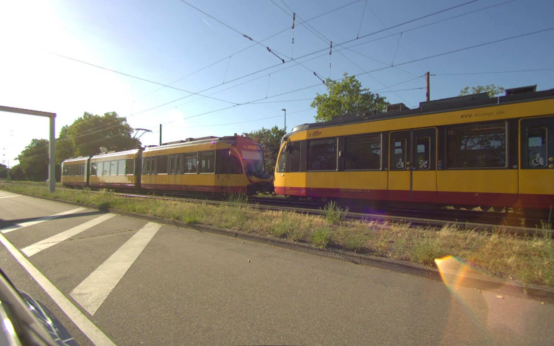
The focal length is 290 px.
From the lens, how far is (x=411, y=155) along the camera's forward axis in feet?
31.4

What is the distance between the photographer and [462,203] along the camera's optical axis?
28.5ft

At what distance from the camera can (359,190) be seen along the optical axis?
1077cm

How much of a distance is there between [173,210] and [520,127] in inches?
490

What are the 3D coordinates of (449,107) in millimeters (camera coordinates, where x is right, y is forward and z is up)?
(5608, 9114, 1994)

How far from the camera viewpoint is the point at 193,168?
18080 millimetres

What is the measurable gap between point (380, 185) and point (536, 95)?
4797 millimetres

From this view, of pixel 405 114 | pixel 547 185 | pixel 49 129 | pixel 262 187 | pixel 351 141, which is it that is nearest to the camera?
pixel 547 185

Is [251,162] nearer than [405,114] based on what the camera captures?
No

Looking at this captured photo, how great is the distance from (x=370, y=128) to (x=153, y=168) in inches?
661

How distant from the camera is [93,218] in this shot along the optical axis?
1098cm

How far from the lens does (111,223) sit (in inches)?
389

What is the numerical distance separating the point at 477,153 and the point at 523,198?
1584 millimetres

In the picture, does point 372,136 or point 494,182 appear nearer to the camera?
point 494,182

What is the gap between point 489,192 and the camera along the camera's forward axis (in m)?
8.22

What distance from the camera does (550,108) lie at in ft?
24.5

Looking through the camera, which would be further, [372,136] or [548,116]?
[372,136]

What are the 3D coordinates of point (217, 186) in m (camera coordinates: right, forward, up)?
(-3.16, 16.34, -0.78)

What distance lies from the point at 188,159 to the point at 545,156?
16.8 meters

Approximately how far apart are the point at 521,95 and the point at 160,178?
64.6 feet

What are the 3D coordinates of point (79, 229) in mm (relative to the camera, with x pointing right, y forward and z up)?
(-5789, 8624, -1678)

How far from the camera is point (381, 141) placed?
1251cm

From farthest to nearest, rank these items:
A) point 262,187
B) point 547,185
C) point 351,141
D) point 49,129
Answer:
point 49,129 > point 262,187 > point 351,141 > point 547,185
